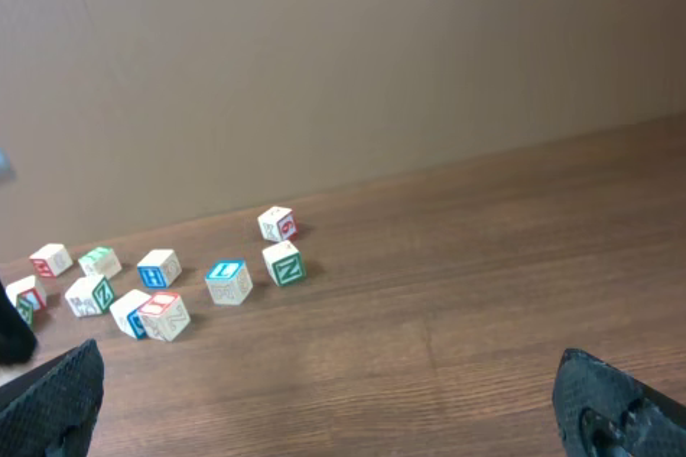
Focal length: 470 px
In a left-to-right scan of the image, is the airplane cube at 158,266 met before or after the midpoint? Before.
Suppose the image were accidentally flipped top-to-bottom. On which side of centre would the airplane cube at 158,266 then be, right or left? Left.
